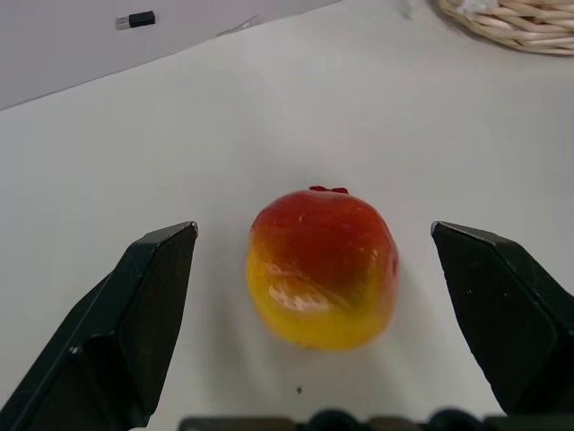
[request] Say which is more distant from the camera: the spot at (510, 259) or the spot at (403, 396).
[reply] I think the spot at (403, 396).
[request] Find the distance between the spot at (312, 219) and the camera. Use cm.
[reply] 14.0 cm from the camera.
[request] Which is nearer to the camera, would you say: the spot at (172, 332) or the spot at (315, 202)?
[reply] Pretty sure it's the spot at (172, 332).
